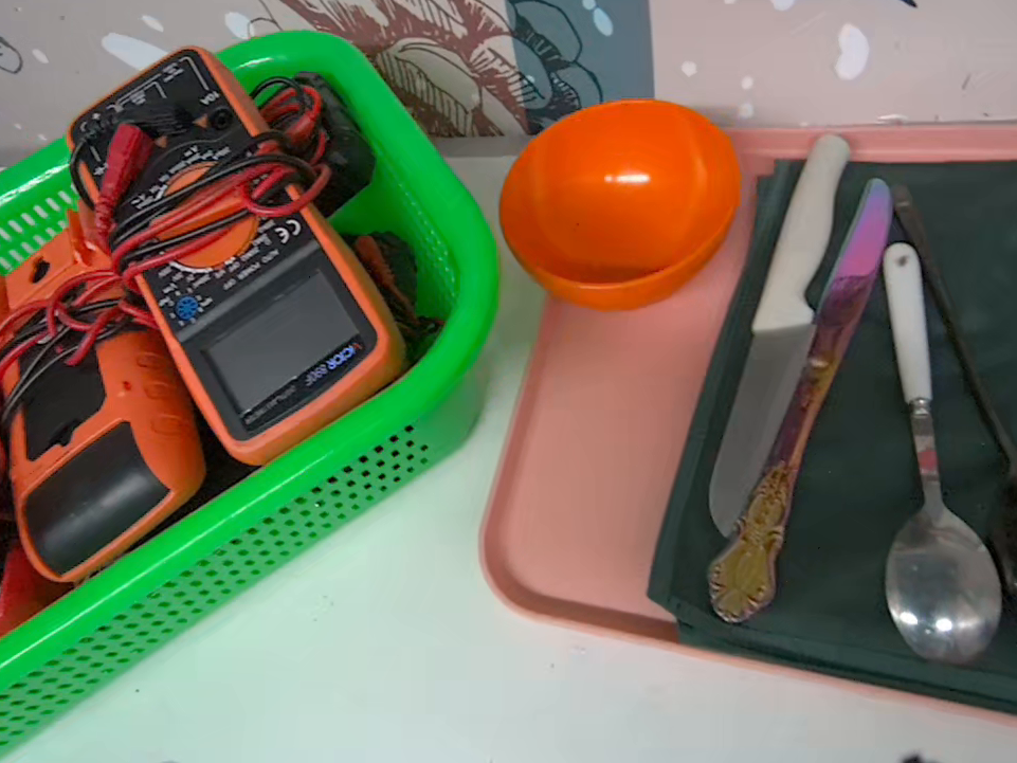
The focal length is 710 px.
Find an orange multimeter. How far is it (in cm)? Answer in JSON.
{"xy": [265, 302], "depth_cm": 29.0}
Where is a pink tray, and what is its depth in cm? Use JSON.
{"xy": [596, 438], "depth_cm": 33.4}
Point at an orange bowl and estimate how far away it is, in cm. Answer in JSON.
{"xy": [624, 182], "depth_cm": 37.1}
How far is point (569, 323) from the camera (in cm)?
36.6
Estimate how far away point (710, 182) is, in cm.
33.5
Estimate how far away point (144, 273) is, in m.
0.293
